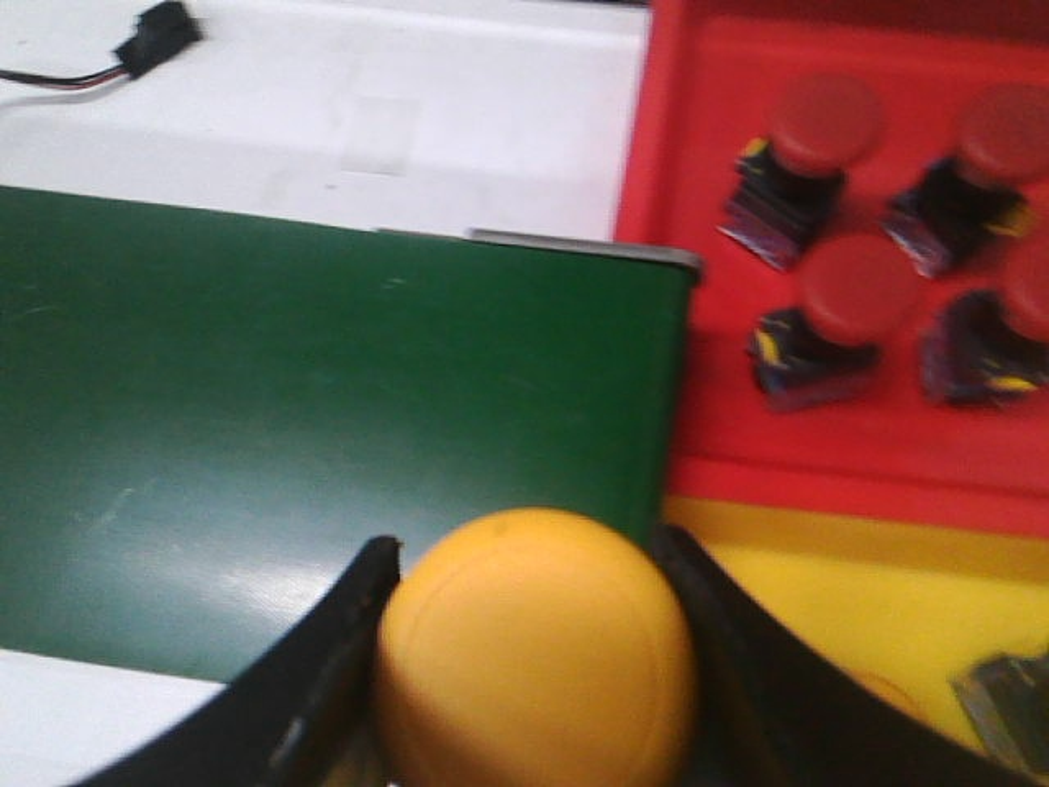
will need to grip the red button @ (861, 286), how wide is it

About 3.6 centimeters across.

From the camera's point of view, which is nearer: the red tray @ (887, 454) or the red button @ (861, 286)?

That would be the red button.

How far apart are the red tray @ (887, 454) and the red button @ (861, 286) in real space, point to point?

Looks like 8.8 centimeters.

